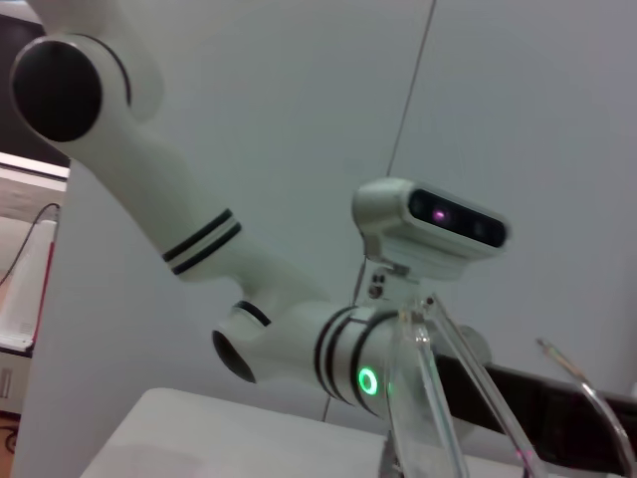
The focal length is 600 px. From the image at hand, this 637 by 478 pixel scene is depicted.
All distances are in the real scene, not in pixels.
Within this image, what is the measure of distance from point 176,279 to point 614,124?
1.875 ft

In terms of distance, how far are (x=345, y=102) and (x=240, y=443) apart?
40.6 centimetres

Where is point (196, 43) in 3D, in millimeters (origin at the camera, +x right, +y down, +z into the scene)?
(-149, -230, 705)

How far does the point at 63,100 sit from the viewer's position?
35.8 centimetres

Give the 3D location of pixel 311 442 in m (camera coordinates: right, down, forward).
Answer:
(-0.016, 0.231, 0.693)

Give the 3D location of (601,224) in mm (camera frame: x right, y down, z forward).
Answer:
(347, -21, 764)

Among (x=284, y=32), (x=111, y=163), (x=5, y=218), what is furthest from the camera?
(x=5, y=218)

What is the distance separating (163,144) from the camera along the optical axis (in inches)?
15.37

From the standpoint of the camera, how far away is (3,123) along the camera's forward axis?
16.395 feet

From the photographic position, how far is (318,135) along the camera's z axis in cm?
72.7

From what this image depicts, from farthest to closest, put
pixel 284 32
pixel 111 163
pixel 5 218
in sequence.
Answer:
1. pixel 5 218
2. pixel 284 32
3. pixel 111 163

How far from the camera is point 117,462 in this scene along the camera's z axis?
54.8cm

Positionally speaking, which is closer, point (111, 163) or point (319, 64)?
point (111, 163)

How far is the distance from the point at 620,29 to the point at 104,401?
0.786 metres

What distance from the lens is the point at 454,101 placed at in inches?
28.64

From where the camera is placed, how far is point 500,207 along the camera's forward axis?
0.752m

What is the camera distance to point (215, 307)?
76.2cm

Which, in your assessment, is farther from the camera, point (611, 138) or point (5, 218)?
point (5, 218)

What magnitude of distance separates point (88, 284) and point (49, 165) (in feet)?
16.135

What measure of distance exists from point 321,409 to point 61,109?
0.541 meters

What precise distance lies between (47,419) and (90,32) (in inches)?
23.09

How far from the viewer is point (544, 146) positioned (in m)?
0.743

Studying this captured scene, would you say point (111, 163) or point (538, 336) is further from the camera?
point (538, 336)
